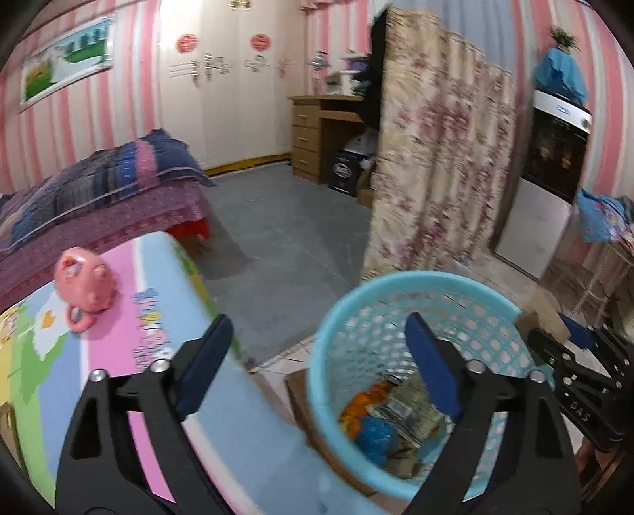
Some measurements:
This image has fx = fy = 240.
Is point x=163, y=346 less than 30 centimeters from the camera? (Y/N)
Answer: Y
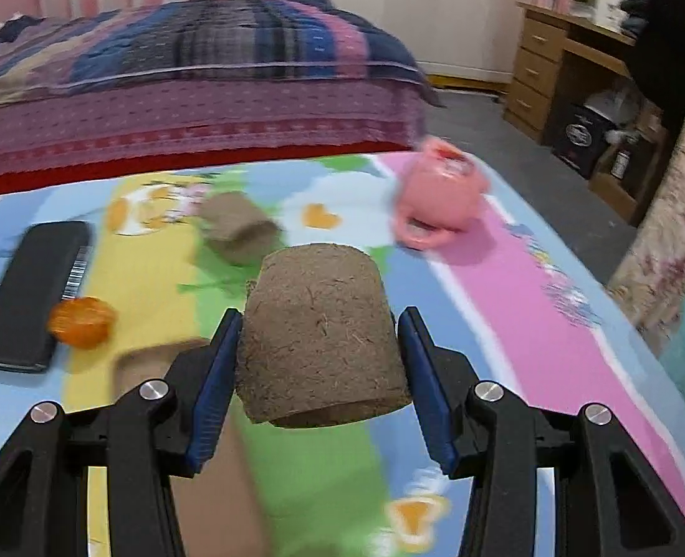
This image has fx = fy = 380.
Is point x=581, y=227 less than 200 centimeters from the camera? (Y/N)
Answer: Y
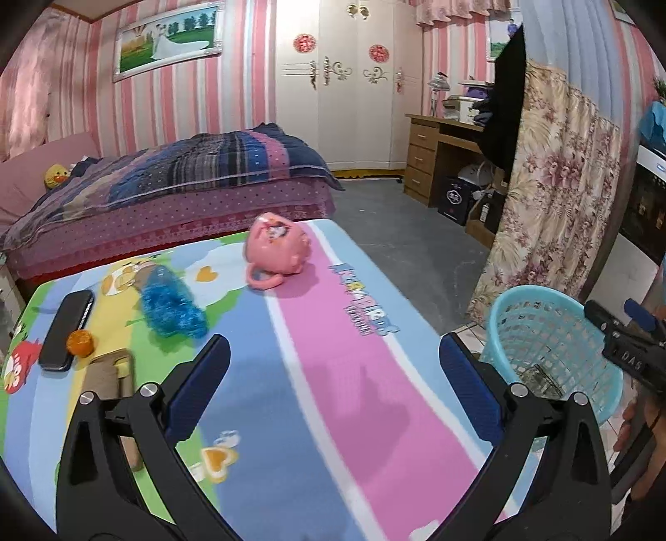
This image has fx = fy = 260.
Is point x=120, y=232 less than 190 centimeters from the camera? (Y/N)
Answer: Y
